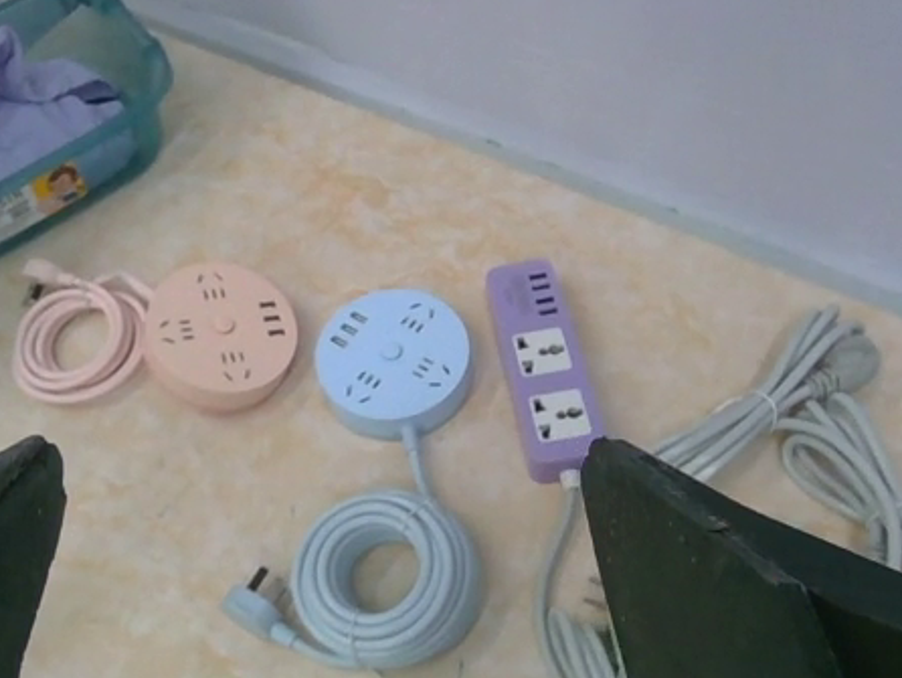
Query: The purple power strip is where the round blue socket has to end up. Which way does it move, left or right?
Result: right
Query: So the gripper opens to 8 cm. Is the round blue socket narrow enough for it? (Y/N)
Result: N.
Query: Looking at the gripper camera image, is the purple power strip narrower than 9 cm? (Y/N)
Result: Y.
